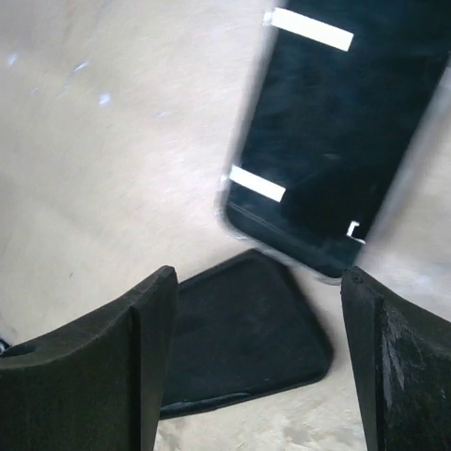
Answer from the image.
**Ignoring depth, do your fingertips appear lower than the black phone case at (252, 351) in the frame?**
No.

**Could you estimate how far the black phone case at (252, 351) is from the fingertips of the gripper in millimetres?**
The gap is 92 millimetres.

